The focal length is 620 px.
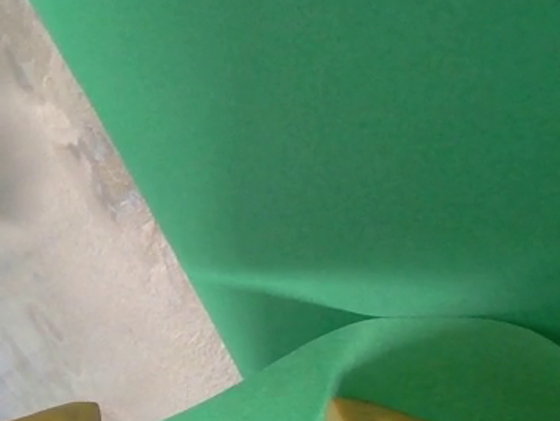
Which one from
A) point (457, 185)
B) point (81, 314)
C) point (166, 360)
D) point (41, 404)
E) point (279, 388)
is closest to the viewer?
point (457, 185)

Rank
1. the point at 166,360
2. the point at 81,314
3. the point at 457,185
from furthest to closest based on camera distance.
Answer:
1. the point at 81,314
2. the point at 166,360
3. the point at 457,185

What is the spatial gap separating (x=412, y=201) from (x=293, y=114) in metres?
0.017

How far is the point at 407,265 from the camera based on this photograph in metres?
0.073

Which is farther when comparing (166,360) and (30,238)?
(30,238)

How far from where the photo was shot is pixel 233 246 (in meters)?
0.099

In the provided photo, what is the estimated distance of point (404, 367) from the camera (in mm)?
79

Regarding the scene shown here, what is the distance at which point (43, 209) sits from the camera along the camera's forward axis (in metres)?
0.158

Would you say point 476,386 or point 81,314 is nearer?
point 476,386

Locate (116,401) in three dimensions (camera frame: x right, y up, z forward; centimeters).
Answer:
(-5.3, -6.2, 19.8)

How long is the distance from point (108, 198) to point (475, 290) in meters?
0.081

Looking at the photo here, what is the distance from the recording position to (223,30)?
0.248 feet

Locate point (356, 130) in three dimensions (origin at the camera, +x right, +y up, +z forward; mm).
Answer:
(8, 9, 68)

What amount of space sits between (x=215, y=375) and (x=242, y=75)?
7.4cm

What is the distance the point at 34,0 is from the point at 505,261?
0.087 meters

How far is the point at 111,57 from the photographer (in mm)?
96

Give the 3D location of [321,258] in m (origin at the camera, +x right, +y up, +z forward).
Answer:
(0.005, -0.006, 0.084)

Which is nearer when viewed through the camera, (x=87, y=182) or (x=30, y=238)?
(x=87, y=182)

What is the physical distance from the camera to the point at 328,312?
8.9 centimetres

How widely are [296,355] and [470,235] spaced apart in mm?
34

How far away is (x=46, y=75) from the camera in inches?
4.61

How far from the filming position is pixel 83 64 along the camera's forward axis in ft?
0.340

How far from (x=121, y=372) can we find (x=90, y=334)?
0.015 m
